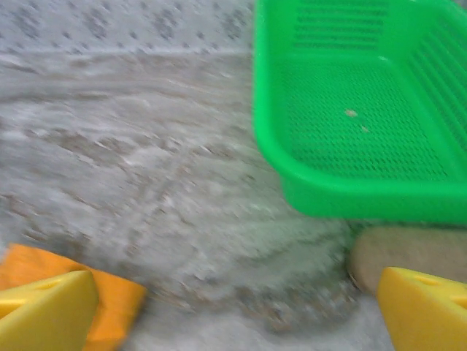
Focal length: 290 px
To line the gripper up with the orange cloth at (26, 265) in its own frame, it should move 0.159 m left and 0.081 m down.
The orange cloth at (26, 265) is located 0.203 m from the end effector's fingertips.
